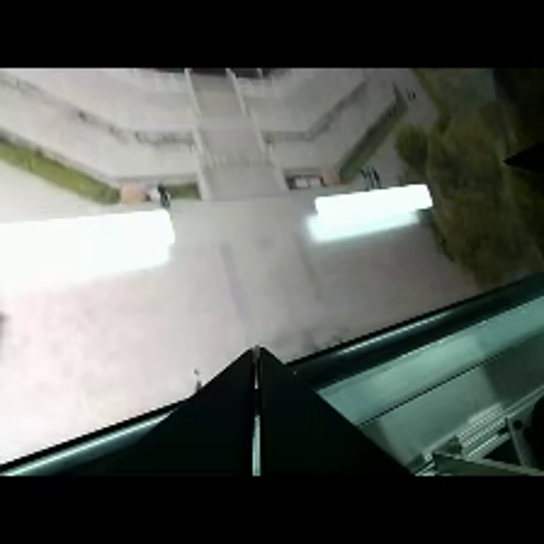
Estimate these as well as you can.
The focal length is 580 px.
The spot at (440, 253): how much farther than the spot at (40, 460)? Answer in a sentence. The extra depth of the spot at (440, 253) over the spot at (40, 460) is 289 millimeters.
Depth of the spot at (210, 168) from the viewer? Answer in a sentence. The estimated depth of the spot at (210, 168) from the camera is 481 millimeters.
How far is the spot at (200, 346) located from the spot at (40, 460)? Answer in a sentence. From the spot at (200, 346) to the spot at (40, 460) it is 136 millimeters.
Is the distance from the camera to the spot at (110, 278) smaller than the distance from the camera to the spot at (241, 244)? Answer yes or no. yes
